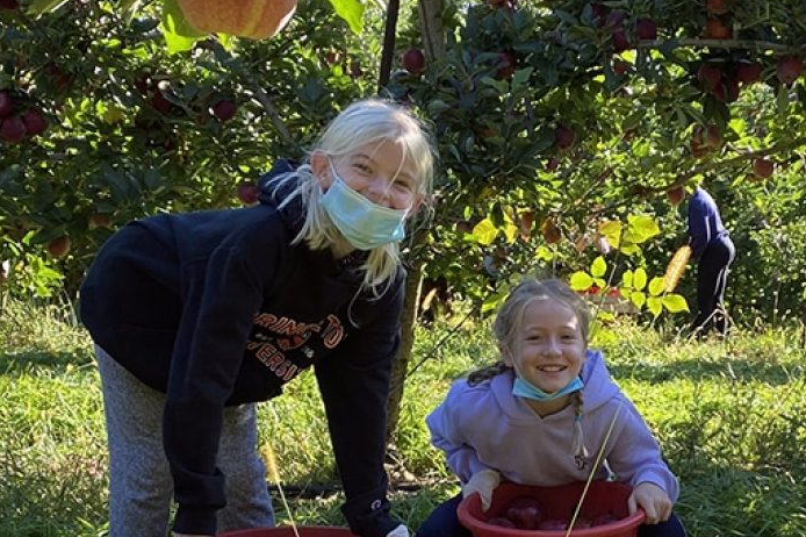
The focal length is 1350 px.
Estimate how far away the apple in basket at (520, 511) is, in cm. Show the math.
Edge pixels: (503, 514), (542, 514)
Actual size ≈ 7.5 cm
Apparent size = 542 − 503 = 39 px
Depth = focal length × actual size ÷ apparent size = 1350 × 7.5 ÷ 39 = 259.6 cm
